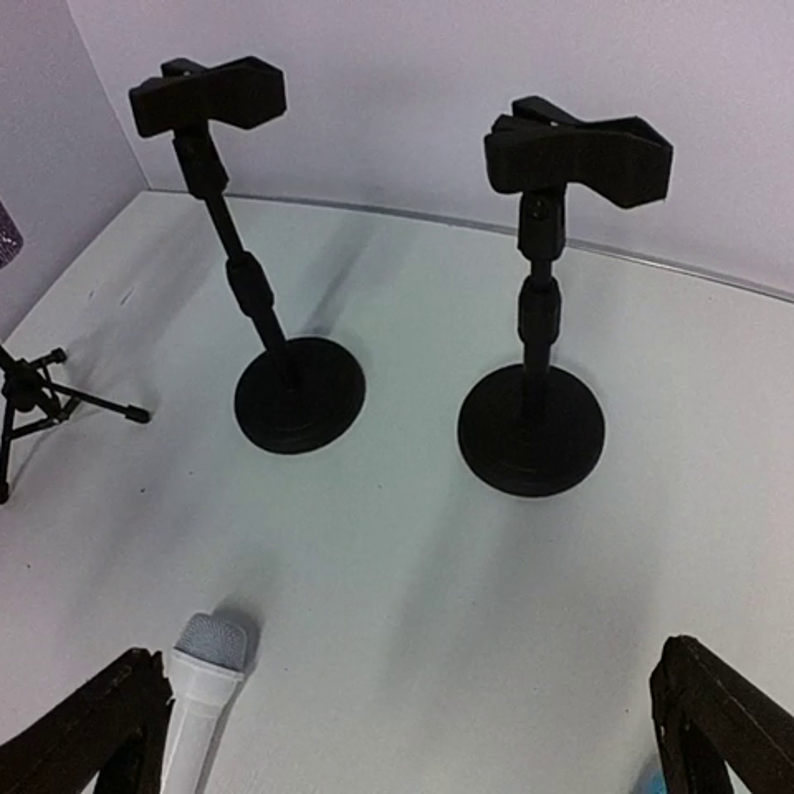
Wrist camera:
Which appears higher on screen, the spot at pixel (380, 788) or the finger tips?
The finger tips are higher in the image.
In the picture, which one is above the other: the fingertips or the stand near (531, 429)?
In the picture, the stand near (531, 429) is above the fingertips.
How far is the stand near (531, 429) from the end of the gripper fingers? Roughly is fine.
My estimate: 0.32 meters.
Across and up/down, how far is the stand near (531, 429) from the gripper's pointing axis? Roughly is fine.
It's 0.09 meters to the right and 0.11 meters down.
